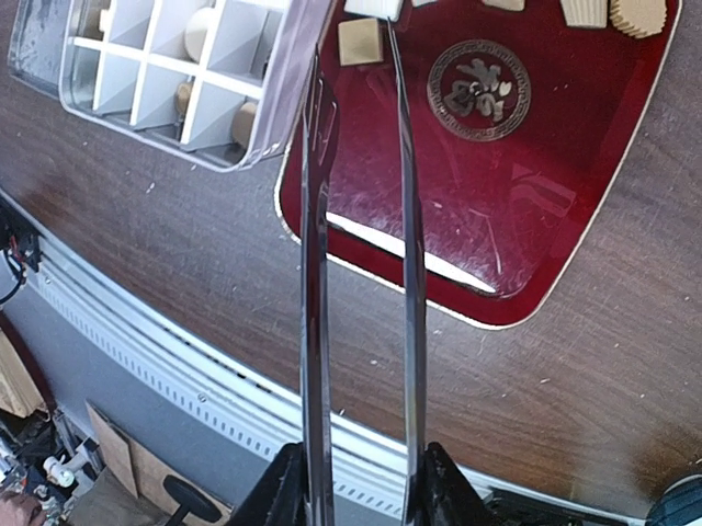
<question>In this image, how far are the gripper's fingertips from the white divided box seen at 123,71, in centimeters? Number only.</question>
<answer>25.9</answer>
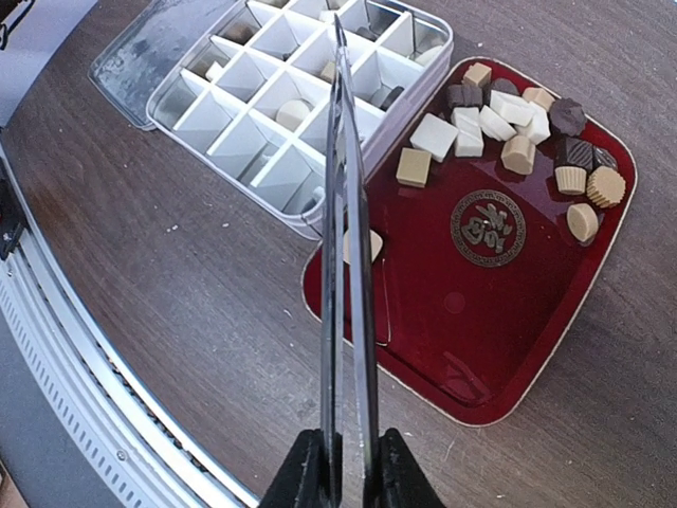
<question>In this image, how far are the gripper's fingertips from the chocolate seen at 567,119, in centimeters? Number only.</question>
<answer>25.1</answer>
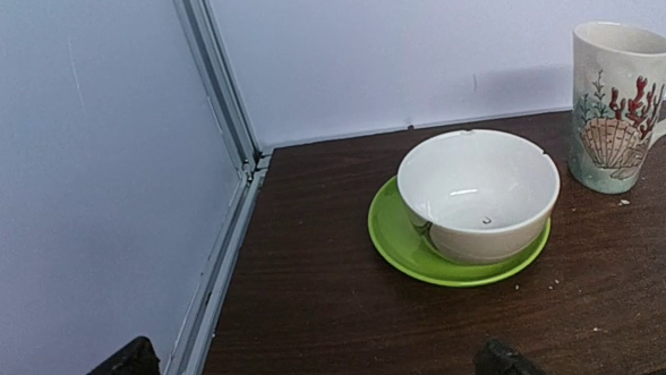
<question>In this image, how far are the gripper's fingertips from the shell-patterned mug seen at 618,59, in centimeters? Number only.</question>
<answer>28.8</answer>
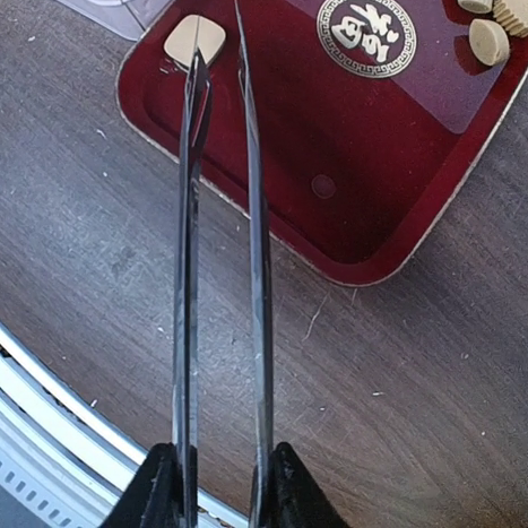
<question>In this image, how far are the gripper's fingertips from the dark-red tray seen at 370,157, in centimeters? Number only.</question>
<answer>15.3</answer>
